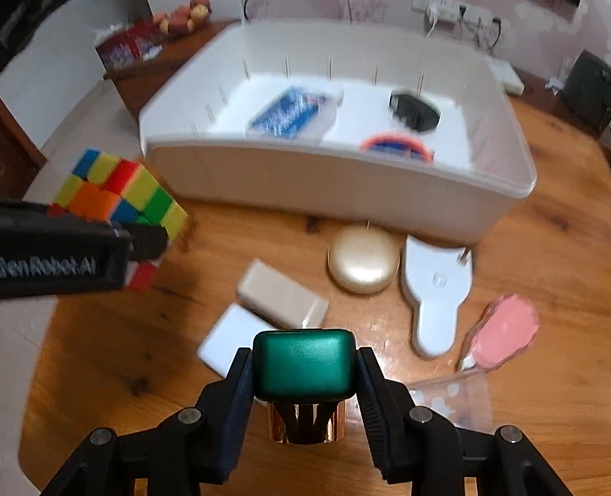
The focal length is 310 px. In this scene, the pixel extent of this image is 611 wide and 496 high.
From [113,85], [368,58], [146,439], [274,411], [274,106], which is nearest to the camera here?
[146,439]

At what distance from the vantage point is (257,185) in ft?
0.773

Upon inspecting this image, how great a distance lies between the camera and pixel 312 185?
21.9cm

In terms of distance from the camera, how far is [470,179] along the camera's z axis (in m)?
0.169

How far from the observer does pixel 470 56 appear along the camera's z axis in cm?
27.8

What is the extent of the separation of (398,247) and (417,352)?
0.279 feet

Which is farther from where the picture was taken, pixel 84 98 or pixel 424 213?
pixel 84 98

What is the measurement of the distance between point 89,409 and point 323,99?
36.1cm

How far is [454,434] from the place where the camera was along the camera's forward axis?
0.204ft

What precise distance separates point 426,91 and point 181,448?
1.385ft

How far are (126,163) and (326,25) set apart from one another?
30.7 cm

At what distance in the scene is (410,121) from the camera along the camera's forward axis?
303mm

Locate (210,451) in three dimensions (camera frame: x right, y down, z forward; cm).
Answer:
(-2.4, 5.0, 6.3)

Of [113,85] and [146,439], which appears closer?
[146,439]

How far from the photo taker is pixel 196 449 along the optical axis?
0.063 m

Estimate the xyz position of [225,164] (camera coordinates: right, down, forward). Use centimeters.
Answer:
(-5.8, -6.2, 21.8)

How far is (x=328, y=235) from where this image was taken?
0.822 feet

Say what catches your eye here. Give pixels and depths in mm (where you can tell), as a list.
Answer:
- beige box (283, 293): 187 mm
- clear plastic scrap (452, 398)
- gold compact (364, 260): 220 mm
- white slab (226, 338): 186 mm
